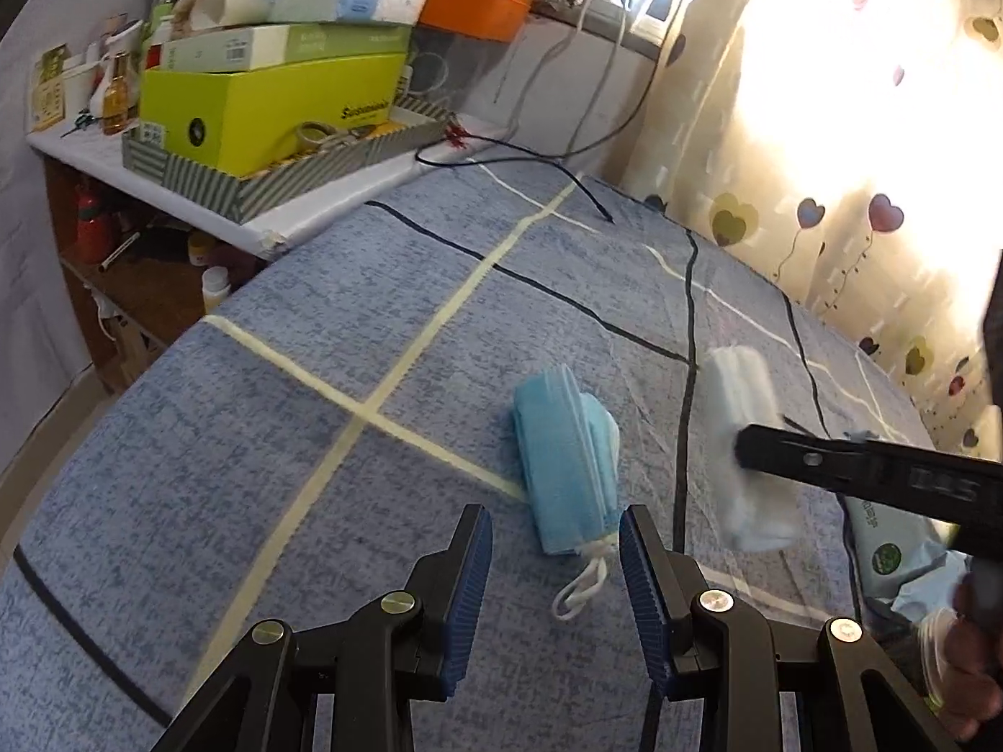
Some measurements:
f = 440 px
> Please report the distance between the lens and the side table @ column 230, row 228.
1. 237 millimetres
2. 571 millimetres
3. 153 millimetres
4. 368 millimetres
1
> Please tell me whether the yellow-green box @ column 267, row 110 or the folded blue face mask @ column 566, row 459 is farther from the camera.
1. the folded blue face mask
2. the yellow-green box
2
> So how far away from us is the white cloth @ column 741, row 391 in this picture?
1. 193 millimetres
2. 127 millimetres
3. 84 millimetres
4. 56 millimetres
1
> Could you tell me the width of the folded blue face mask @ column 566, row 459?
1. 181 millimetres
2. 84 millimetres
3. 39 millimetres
3
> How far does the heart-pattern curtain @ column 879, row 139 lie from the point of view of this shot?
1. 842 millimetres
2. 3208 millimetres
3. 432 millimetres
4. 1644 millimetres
3
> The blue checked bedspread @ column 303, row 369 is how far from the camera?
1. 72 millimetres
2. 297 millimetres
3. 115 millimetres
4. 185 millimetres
4
